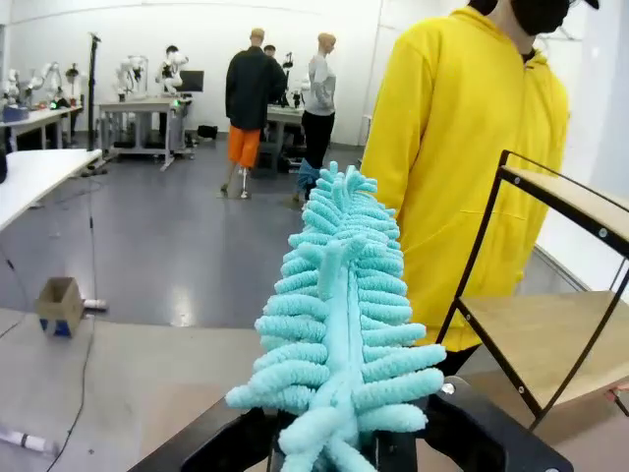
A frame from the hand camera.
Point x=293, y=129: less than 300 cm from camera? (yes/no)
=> no
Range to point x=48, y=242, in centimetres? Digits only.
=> 214.6
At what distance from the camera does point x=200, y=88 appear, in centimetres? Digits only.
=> 402.1
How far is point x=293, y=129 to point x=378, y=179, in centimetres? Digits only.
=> 418.9
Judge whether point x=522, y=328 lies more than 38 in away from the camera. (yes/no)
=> no
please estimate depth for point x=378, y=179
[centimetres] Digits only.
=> 65.8
